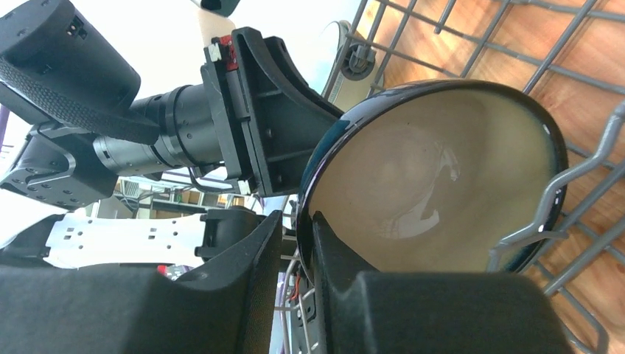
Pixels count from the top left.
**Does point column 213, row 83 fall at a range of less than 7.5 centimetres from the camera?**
no

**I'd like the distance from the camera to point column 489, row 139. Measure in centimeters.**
14.1

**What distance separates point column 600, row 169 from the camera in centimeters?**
15.0

